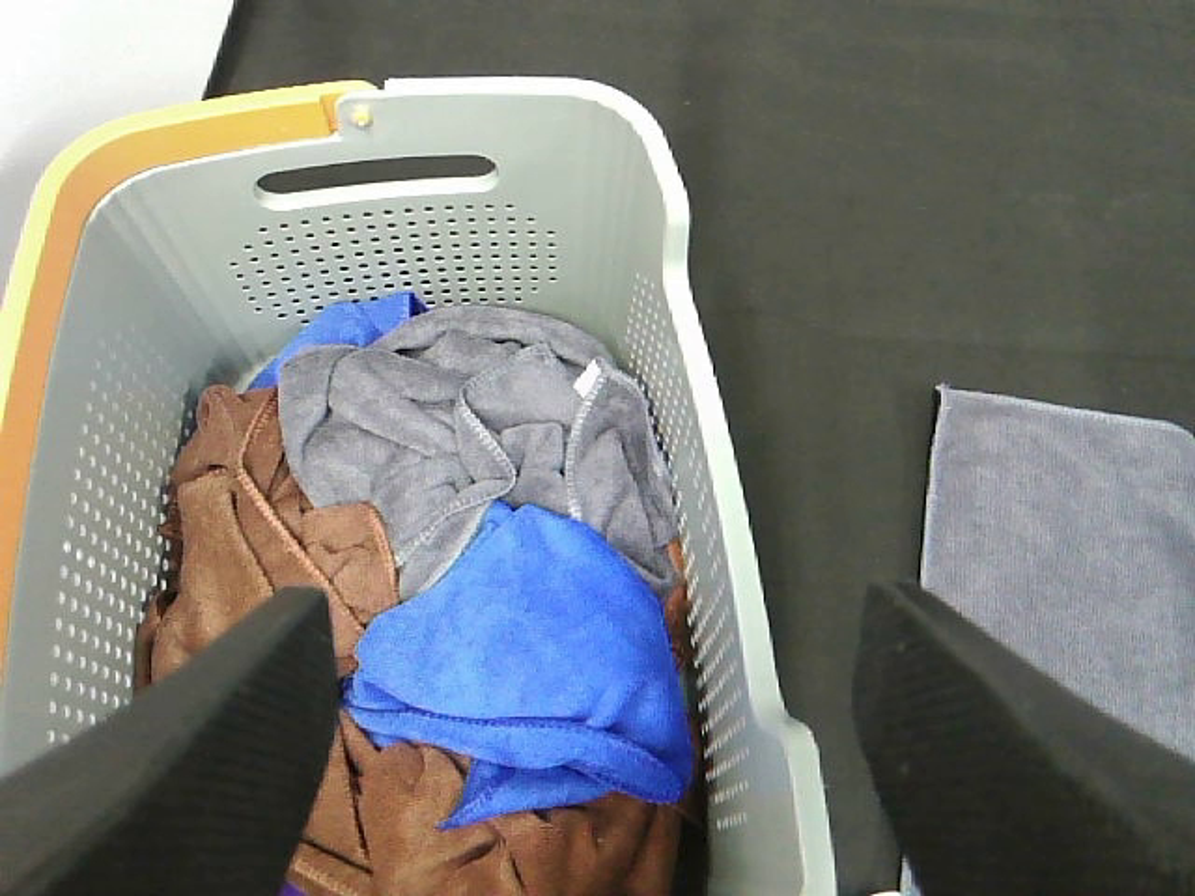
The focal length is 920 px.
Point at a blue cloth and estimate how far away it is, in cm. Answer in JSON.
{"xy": [529, 663], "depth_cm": 41.9}
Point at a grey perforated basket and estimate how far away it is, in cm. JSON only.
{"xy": [206, 266], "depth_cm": 46.7}
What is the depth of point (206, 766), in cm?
8.3
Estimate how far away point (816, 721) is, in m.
0.474
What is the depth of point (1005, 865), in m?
0.084
